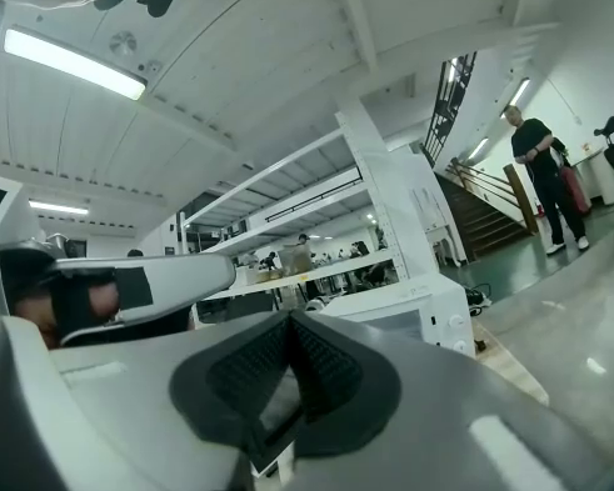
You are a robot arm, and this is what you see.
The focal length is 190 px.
Input: Estimate how far the spot at pixel <398, 223> lies from the spot at pixel <453, 301> in the physical scene.
[A] 1.97 m [B] 3.72 m [C] 1.04 m [D] 0.55 m
Output: [C]
Input: Between the spot at pixel <215, 133> and the spot at pixel <453, 301>, which is further from where the shot was taken?
[A] the spot at pixel <453, 301> [B] the spot at pixel <215, 133>
Output: [B]
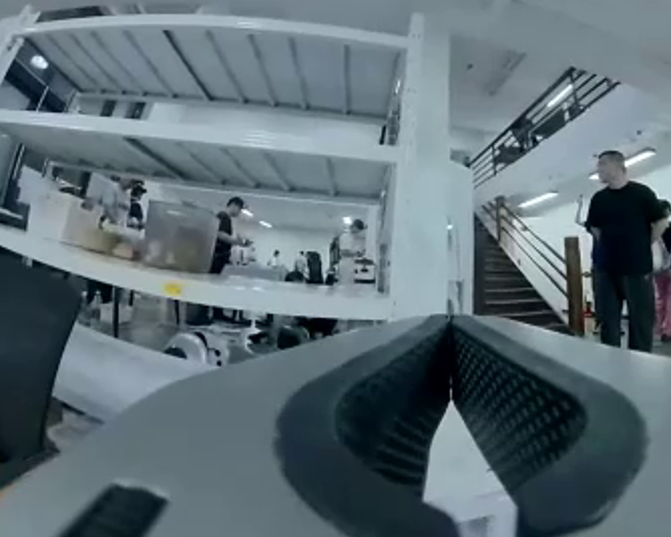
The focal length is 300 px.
Input: Estimate how far the spot at pixel <609, 103> lies from the spot at pixel <193, 5> in the physical scene.
[A] 12.55 m [B] 7.01 m [C] 3.92 m [D] 22.44 m
Output: [C]
Input: Between the spot at pixel <193, 5> and the spot at pixel <171, 75>, which is further from where the shot was taken?
[A] the spot at pixel <193, 5> [B] the spot at pixel <171, 75>
Output: [A]
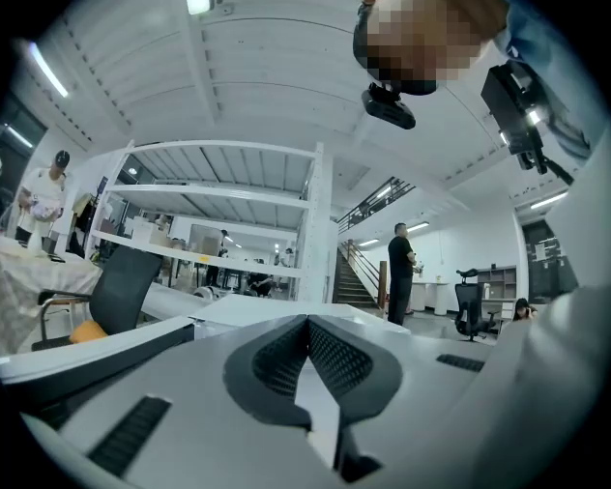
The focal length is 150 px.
Input: Estimate how far the spot at pixel <370, 152> lies from the spot at pixel <323, 222> in the physical scene.
[A] 0.60 m [B] 0.90 m [C] 0.40 m [D] 1.35 m
Output: [D]
Input: Between the spot at pixel <194, 215> and the spot at pixel <370, 152>, which is further from where the shot was taken?
[A] the spot at pixel <370, 152> [B] the spot at pixel <194, 215>
Output: [A]
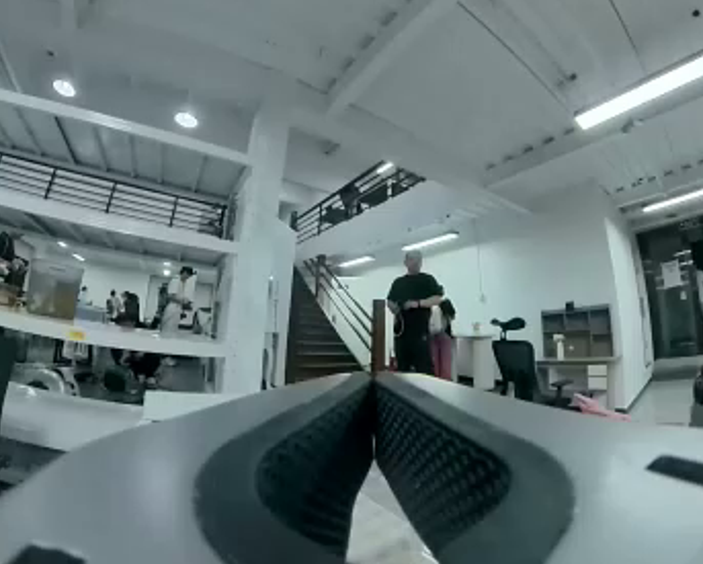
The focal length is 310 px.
Input: Estimate how far the spot at pixel <123, 144> lies from the spot at pixel <466, 347> in the physical scene.
[A] 3.08 m [B] 4.53 m
Output: [B]
Input: Between the spot at pixel <466, 347> and the spot at pixel <527, 296>, which is further from where the shot was taken?
[A] the spot at pixel <527, 296> [B] the spot at pixel <466, 347>
Output: [B]
